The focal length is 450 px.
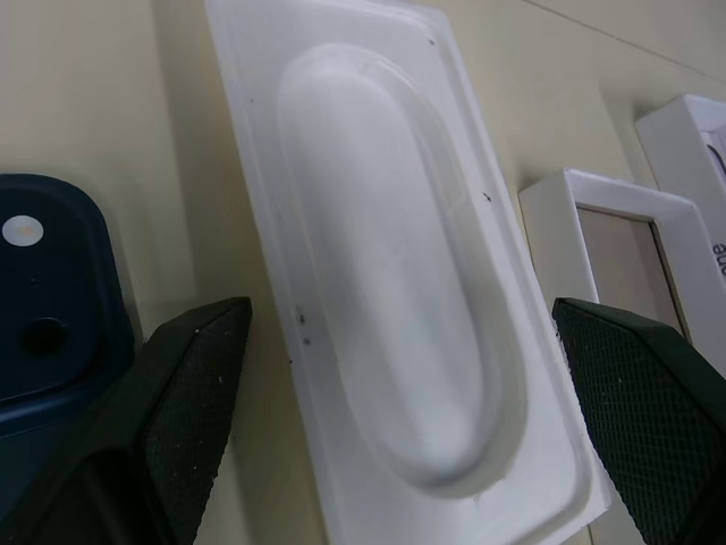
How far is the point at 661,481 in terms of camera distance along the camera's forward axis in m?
0.067

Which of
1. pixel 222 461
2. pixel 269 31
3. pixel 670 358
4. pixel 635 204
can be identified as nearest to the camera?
pixel 670 358

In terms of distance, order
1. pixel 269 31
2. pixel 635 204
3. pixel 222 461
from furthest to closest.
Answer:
pixel 635 204 → pixel 269 31 → pixel 222 461

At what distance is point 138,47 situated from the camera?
111 millimetres

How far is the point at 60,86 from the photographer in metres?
0.100

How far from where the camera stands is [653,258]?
20.7cm

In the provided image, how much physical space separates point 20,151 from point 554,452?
147mm

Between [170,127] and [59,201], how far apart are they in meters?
0.032

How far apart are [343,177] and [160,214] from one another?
4.9 centimetres

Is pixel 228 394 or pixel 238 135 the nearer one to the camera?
pixel 228 394

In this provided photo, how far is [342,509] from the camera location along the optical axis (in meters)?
0.088

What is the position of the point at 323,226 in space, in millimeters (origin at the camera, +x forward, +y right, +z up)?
(117, -10, 13)

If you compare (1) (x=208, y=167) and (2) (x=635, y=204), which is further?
(2) (x=635, y=204)

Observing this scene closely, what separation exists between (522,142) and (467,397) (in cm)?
10.7

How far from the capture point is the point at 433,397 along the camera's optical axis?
4.61 inches

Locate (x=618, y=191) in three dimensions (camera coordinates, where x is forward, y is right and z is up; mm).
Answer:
(181, 104, 34)

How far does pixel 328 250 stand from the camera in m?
0.115

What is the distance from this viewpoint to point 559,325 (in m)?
0.099

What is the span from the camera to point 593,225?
18.8cm

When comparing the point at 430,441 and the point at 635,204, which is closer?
the point at 430,441

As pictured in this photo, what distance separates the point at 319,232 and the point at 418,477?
6.5 centimetres

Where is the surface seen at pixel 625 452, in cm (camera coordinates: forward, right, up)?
(7.5, 4.5, -3.0)

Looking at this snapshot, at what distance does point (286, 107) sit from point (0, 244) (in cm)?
7.3
